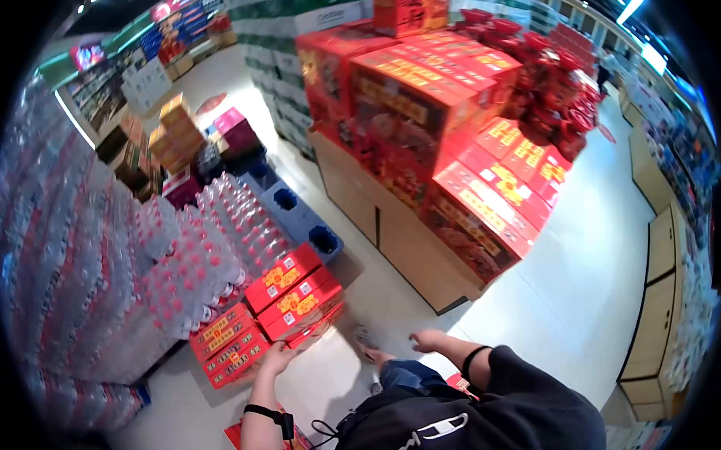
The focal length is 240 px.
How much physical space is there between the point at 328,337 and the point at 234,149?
5.393ft

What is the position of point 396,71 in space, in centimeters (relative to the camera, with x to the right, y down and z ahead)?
(10.0, -43.4, 57.4)

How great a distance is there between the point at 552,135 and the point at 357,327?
1.52 m

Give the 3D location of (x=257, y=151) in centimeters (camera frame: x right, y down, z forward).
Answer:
(-89.2, -64.6, 188.8)

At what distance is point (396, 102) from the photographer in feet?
2.03

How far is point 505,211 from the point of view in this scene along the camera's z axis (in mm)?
655

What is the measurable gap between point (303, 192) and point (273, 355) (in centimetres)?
150.6

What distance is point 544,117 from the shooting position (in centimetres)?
84.3

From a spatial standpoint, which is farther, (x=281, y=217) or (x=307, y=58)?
(x=281, y=217)

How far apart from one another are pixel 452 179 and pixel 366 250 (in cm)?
101.8

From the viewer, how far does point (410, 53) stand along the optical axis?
645 millimetres

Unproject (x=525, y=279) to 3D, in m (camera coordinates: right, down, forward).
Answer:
(1.257, 0.405, 1.497)

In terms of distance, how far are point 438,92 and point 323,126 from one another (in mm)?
800

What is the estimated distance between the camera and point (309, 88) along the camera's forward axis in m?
1.01

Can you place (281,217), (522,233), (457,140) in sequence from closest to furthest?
(522,233) → (457,140) → (281,217)

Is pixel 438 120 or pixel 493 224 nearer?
pixel 438 120

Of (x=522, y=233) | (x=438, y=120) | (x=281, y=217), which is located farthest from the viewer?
(x=281, y=217)

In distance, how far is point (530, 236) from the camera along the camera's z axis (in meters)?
0.63

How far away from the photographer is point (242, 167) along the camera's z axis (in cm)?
187.3

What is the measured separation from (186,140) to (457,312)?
2.42 meters

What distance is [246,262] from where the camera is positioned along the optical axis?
1.15 meters

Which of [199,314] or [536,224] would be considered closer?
[536,224]

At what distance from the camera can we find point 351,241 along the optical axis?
1724mm
